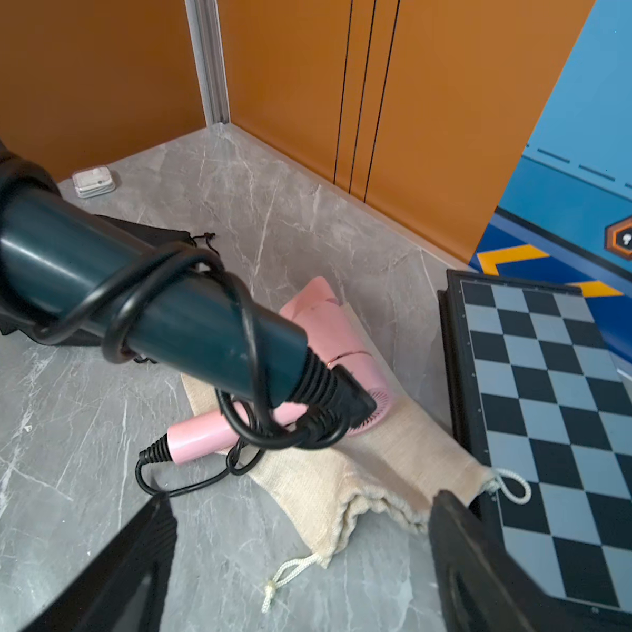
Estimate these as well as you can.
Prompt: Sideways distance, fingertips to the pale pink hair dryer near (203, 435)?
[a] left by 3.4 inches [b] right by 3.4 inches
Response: [a] left by 3.4 inches

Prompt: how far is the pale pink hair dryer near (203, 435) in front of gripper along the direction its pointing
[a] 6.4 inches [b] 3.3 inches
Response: [a] 6.4 inches

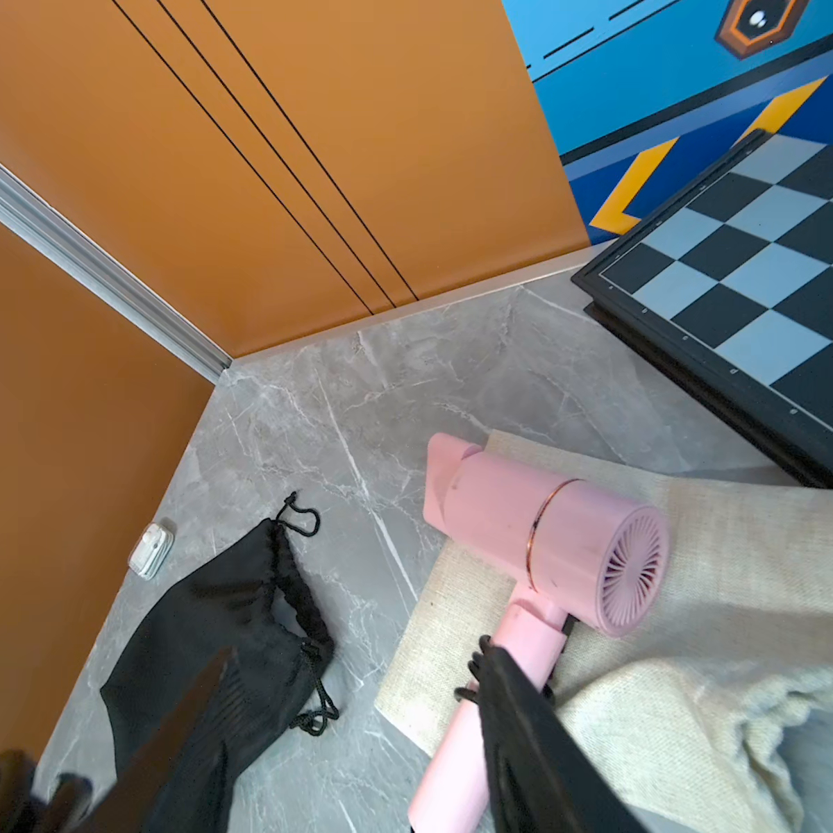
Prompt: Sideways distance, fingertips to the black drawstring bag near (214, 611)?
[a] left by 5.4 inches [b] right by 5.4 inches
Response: [a] left by 5.4 inches

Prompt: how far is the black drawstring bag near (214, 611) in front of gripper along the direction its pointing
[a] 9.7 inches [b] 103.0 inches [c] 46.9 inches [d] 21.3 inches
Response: [a] 9.7 inches

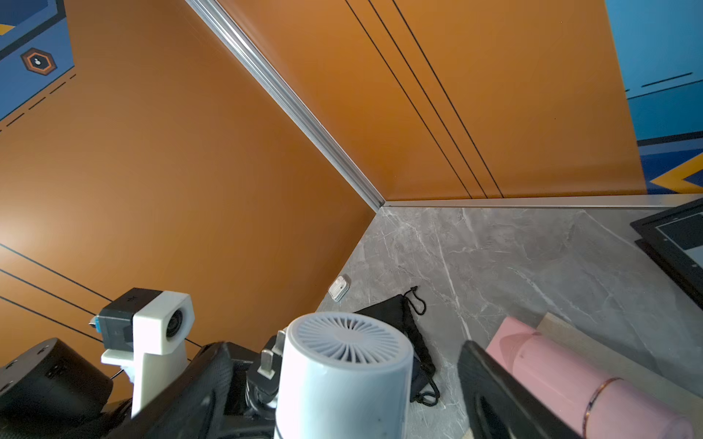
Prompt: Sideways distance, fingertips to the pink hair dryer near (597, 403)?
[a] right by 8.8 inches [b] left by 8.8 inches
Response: [a] right by 8.8 inches

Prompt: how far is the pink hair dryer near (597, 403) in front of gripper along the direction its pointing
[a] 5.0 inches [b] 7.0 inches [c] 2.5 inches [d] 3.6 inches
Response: [c] 2.5 inches

